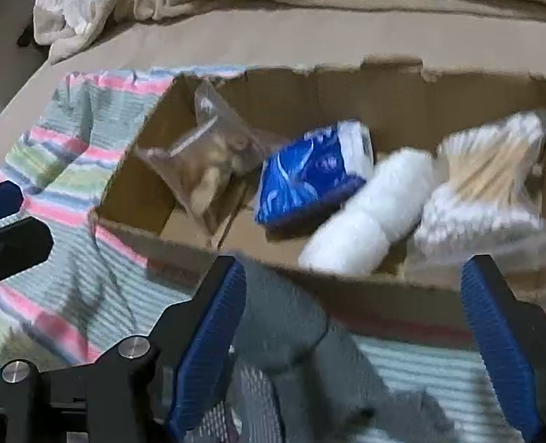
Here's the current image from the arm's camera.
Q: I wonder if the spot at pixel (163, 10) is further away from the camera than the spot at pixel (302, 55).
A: yes
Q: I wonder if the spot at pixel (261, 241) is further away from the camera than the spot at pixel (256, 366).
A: yes
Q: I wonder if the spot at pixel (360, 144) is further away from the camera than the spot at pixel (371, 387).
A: yes
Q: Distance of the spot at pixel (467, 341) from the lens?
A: roughly 0.192 meters
